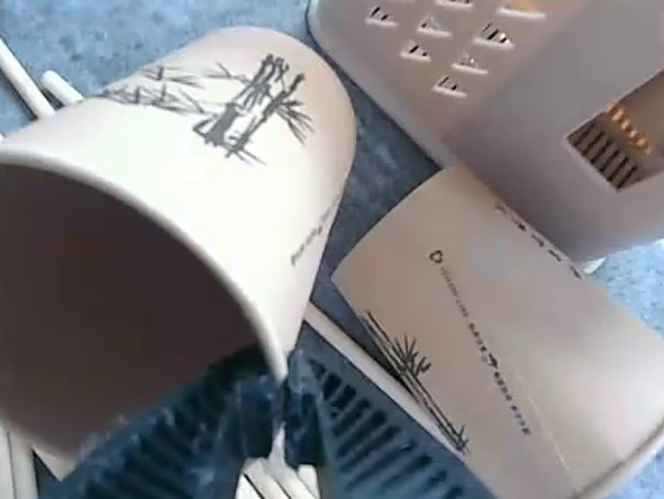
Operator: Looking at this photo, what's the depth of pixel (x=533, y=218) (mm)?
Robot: About 241 mm.
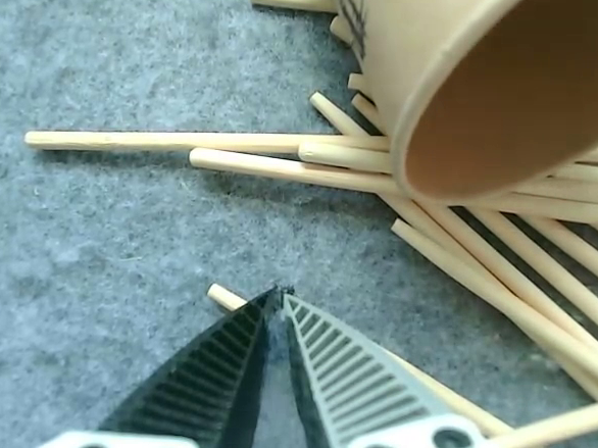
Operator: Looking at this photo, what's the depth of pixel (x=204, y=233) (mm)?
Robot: About 142 mm.
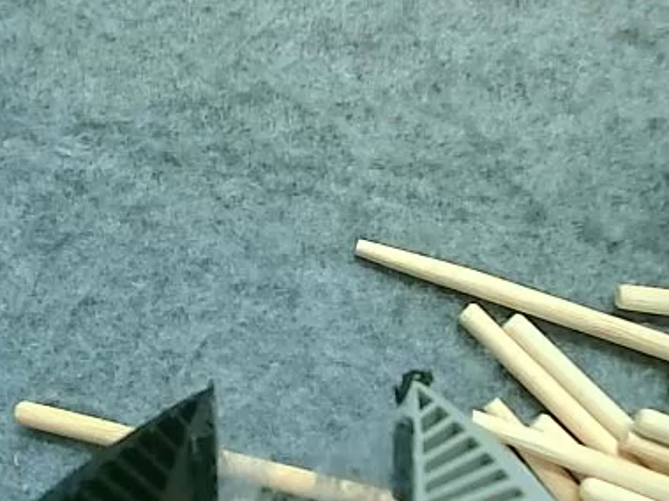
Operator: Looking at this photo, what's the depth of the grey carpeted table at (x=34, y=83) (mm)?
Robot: About 193 mm.
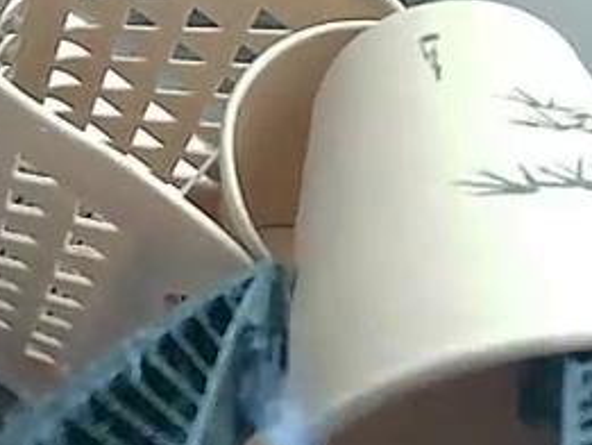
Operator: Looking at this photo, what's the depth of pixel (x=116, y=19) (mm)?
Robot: About 282 mm.
